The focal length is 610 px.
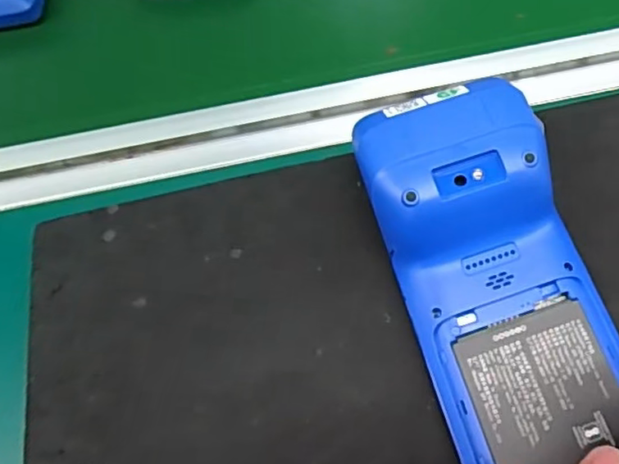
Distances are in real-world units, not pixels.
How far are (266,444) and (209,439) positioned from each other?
0.081 feet

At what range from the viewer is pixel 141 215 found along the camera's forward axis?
330 mm

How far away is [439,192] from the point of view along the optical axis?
0.817 ft

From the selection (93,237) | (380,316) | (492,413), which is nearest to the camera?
(492,413)

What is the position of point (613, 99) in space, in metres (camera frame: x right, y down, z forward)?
(0.162, -0.070, 0.302)

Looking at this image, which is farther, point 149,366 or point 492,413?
point 149,366

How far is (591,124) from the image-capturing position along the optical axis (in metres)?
0.297

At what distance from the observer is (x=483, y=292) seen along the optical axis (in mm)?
258

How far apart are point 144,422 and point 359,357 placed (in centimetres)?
9.7

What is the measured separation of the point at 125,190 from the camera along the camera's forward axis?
34.8 centimetres

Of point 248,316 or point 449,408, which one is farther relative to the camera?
point 248,316

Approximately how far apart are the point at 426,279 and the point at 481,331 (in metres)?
0.032

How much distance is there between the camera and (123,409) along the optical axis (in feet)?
0.954

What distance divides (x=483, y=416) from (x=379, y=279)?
3.12 inches

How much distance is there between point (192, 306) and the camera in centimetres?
30.7

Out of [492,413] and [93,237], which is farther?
[93,237]

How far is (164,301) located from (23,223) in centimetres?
9.6

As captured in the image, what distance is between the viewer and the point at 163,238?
12.76 inches

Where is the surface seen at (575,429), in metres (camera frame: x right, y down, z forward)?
(0.105, 0.077, 0.232)

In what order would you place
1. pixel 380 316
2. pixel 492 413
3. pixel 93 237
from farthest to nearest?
1. pixel 93 237
2. pixel 380 316
3. pixel 492 413

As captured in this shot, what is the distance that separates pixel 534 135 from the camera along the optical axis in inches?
10.01

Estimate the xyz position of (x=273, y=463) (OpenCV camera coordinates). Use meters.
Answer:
(-0.013, 0.097, 0.272)
